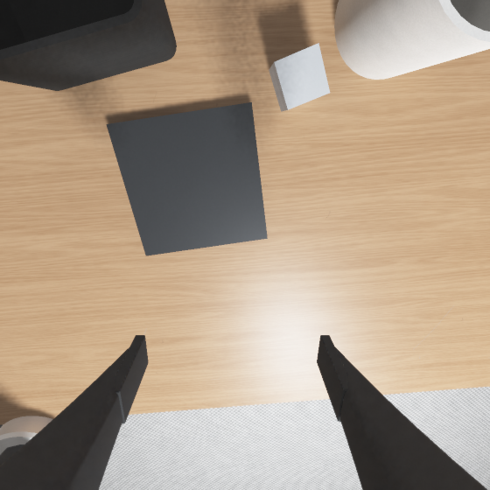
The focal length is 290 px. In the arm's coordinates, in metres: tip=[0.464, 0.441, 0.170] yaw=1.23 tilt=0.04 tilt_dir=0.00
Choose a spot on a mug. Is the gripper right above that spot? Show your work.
Mug: at (409, 33)
Going straight down, the gripper lands at: (233, 260)
Error right in the picture ~ 0.074 m
Error up in the picture ~ 0.144 m
Picture right, in the arm's axes = (cos(yaw), sin(yaw)) = (cos(1.23), sin(1.23)) = (0.334, 0.942)
Picture up, in the arm's axes = (-sin(yaw), cos(yaw)) = (-0.942, 0.334)
Move = error right * picture right + error up * picture up = 0.074 * (0.334, 0.942) + 0.144 * (-0.942, 0.334) = (-0.111, 0.118) m
Target = tip + move = (0.464, 0.441) + (-0.111, 0.118) = (0.353, 0.559) m
Distance to move = sqrt((-0.111)**2 + 0.118**2) = 0.162 m
Lined up (within 0.02 m)? 0.162 >= 0.02, so no
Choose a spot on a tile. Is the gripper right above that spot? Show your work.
Tile: at (192, 178)
Going straight down, the gripper lands at: (233, 260)
Error right in the picture ~ -0.030 m
Error up in the picture ~ 0.069 m
Picture right, in the arm's axes = (cos(yaw), sin(yaw)) = (cos(1.23), sin(1.23)) = (0.334, 0.942)
Picture up, in the arm's axes = (-sin(yaw), cos(yaw)) = (-0.942, 0.334)
Move = error right * picture right + error up * picture up = -0.030 * (0.334, 0.942) + 0.069 * (-0.942, 0.334) = (-0.075, -0.005) m
Target = tip + move = (0.464, 0.441) + (-0.075, -0.005) = (0.389, 0.436) m
Distance to move = sqrt((-0.075)**2 + (-0.005)**2) = 0.075 m
Lined up (within 0.02 m)? 0.075 >= 0.02, so no
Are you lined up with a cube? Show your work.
Cube: at (299, 78)
Going straight down, the gripper lands at: (233, 260)
Error right in the picture ~ 0.038 m
Error up in the picture ~ 0.132 m
Picture right, in the arm's axes = (cos(yaw), sin(yaw)) = (cos(1.23), sin(1.23)) = (0.334, 0.942)
Picture up, in the arm's axes = (-sin(yaw), cos(yaw)) = (-0.942, 0.334)
Move = error right * picture right + error up * picture up = 0.038 * (0.334, 0.942) + 0.132 * (-0.942, 0.334) = (-0.112, 0.080) m
Target = tip + move = (0.464, 0.441) + (-0.112, 0.080) = (0.352, 0.521) m
Distance to move = sqrt((-0.112)**2 + 0.080**2) = 0.138 m
Lined up (within 0.02 m)? 0.138 >= 0.02, so no
